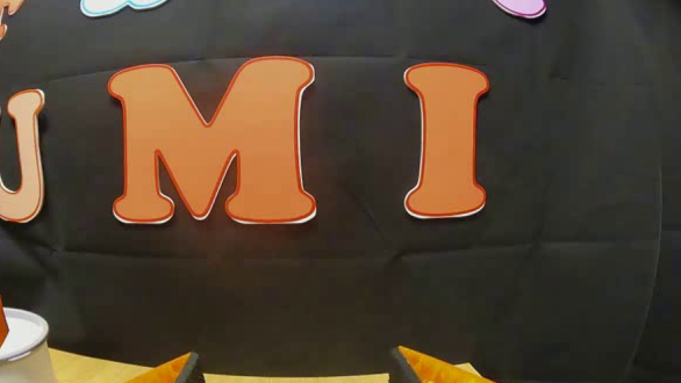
1. Could you estimate how far point (536, 232) is from the camera?
approx. 60.6 cm
2. Could you estimate how far point (336, 363) is from the camera?
approx. 62.5 cm
3. Could you estimate how far point (575, 381) is from the camera?
approx. 62.8 cm
